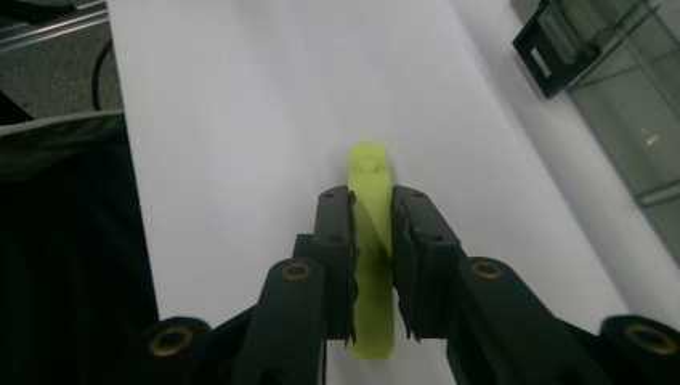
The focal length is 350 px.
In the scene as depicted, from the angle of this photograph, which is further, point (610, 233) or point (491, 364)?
point (610, 233)

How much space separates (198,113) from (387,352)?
0.370 ft

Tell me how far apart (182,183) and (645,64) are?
6.05 inches

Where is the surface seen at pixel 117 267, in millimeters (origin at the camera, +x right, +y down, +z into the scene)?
(-126, 42, 197)

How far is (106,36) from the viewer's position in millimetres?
920

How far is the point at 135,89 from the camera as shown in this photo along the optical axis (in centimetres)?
14.5

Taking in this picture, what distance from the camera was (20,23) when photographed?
0.952 meters

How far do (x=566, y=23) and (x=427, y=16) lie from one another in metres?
0.056

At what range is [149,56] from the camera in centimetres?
15.0

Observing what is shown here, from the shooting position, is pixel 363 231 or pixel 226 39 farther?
pixel 226 39

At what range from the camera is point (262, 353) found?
48 millimetres

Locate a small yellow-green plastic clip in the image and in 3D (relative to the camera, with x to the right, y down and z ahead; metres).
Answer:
(369,170), at (0.009, -0.006, 0.099)

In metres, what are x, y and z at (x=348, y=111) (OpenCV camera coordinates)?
(0.004, -0.032, 0.137)

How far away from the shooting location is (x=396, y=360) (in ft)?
0.332

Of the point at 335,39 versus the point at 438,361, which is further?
the point at 335,39

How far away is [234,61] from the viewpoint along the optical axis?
0.482 feet

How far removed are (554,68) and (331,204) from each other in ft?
0.314

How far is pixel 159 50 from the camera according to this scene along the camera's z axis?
0.494 ft
